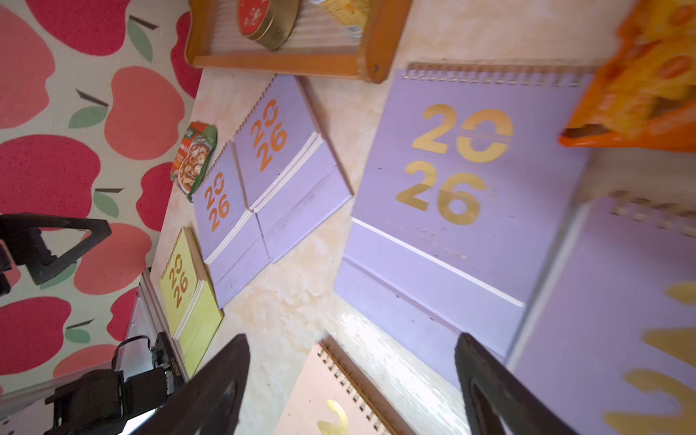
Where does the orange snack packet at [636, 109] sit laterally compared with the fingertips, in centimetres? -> Right by 14.0 centimetres.
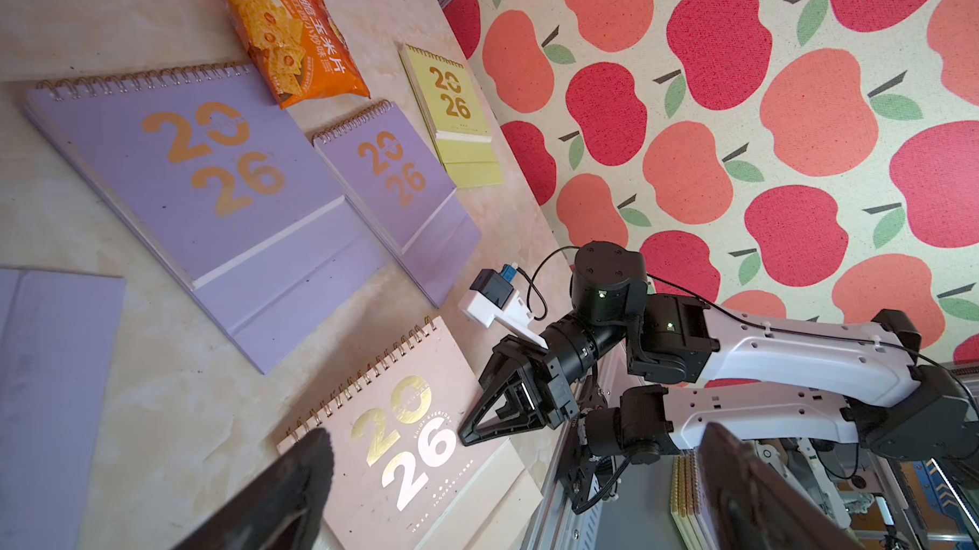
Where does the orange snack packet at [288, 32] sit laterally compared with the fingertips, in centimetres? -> Left by 20.8 centimetres.
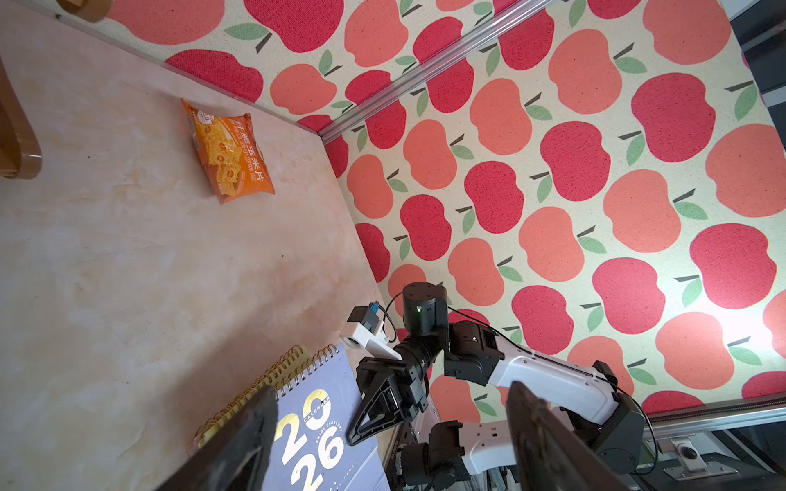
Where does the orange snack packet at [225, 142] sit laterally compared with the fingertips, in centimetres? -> Left by 22.7 centimetres.
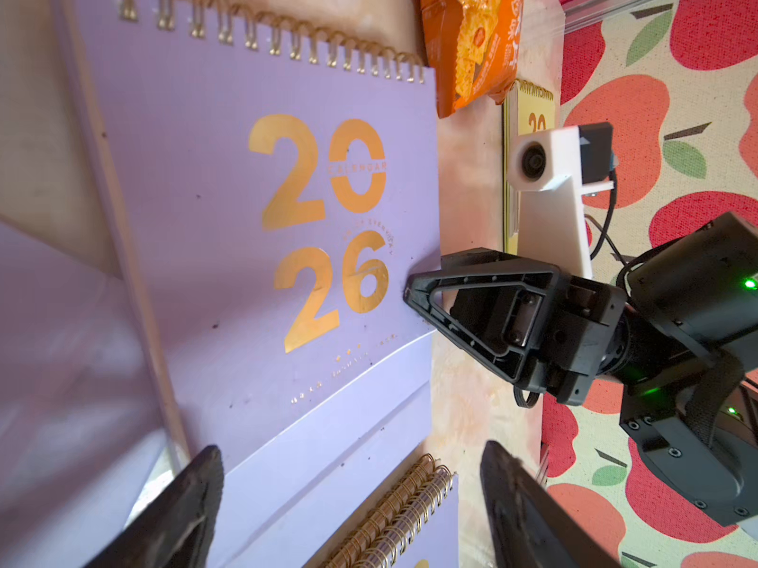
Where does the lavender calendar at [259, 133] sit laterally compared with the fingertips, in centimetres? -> Left by 3.0 centimetres.
